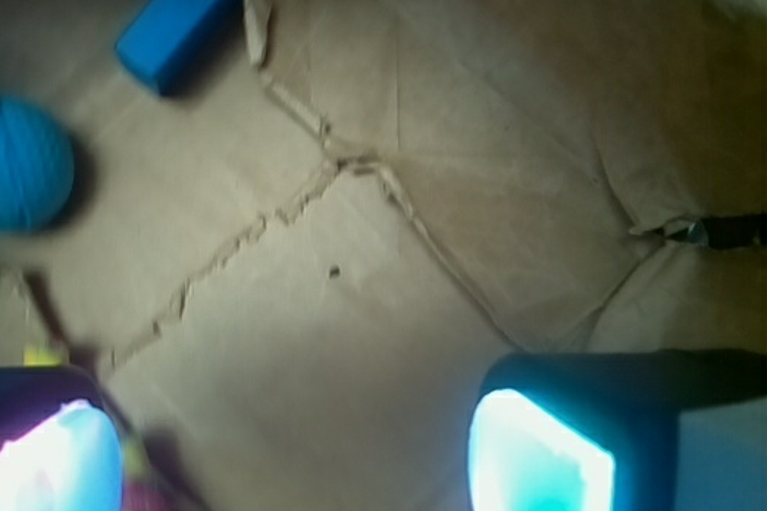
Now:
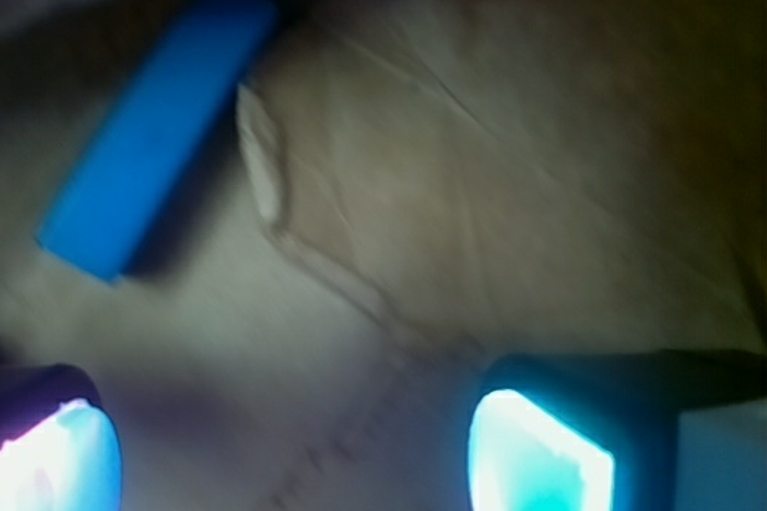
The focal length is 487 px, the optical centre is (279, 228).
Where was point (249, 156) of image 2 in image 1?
[247, 17]
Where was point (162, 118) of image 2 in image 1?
out of view
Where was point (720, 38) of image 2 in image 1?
out of view
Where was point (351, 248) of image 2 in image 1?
[311, 95]
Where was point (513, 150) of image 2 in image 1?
[438, 45]
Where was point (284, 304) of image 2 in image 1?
[261, 125]
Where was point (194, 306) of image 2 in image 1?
[203, 120]
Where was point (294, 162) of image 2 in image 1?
[283, 35]
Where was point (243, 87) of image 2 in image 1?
out of view
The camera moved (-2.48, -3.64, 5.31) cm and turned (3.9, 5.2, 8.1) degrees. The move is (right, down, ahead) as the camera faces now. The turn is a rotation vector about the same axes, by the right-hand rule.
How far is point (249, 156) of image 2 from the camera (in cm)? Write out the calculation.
Match in image 1: (247, 17)
Lens distortion: small
Without the rotation = (247, 17) rotated by (-3.9, -5.2, -8.1) degrees = (177, 62)
Shift in y = 62 - 156 = -94 px
Pixels from centre = 62 - 228 = -166 px
Depth = (focal length * move down - pixels from centre * move ahead) / shift = (487 * (-3.64) - (-166) * 5.31) / (-94) = (-1772.68 - (-881.46)) / (-94) = -891.22 / (-94) = 9.5 cm
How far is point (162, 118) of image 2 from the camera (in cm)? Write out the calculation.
Match in image 1: out of view, so can't triangulate
Estimated depth ≈ 8.6 cm
